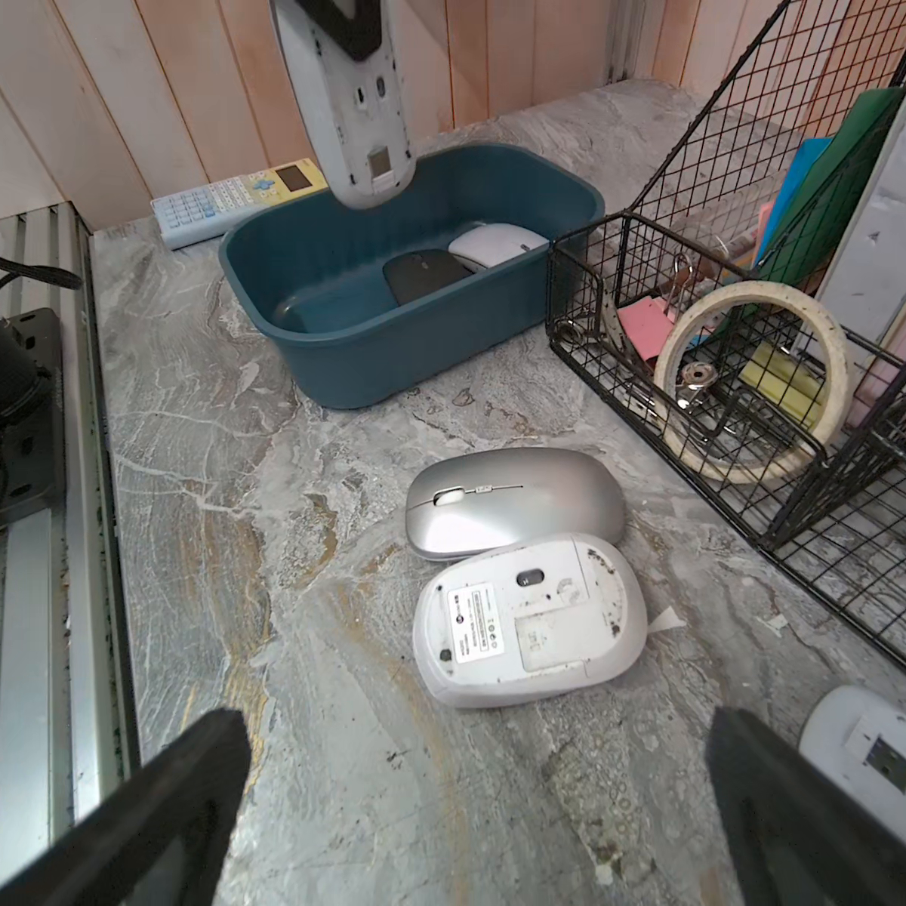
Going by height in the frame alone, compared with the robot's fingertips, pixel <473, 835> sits lower.
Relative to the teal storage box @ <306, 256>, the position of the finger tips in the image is lower.
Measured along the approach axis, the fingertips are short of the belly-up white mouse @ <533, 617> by 9.5 cm.
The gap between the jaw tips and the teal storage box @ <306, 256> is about 36.9 cm.
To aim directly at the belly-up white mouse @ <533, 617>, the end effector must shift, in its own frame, down.
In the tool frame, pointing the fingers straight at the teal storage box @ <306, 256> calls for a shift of 13.8 cm to the left and 3.7 cm up.
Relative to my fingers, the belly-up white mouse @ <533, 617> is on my right.
